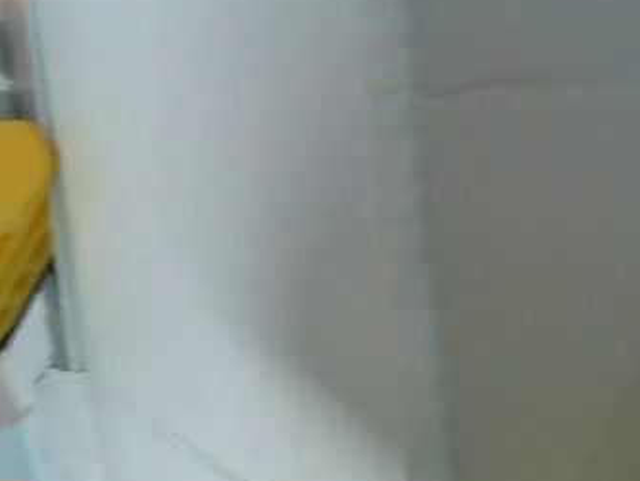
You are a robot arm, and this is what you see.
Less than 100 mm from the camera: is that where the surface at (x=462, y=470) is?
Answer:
Yes
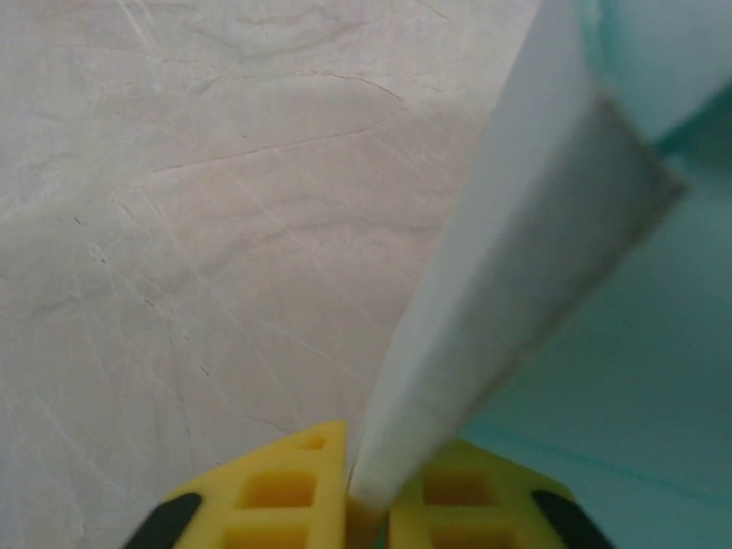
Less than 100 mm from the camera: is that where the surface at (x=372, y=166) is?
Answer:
No
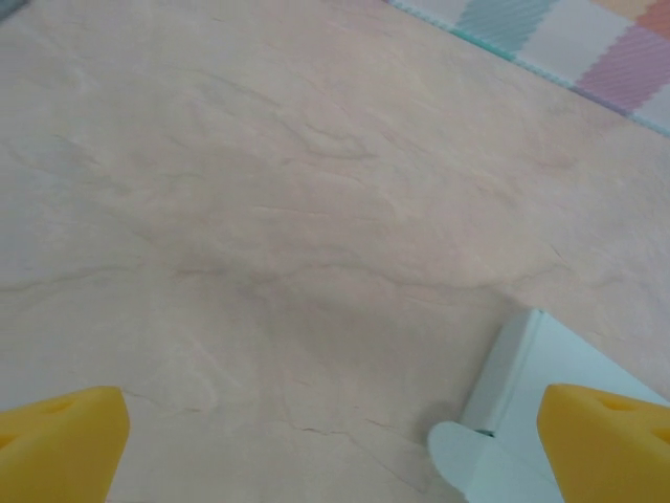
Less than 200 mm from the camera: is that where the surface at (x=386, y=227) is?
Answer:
No
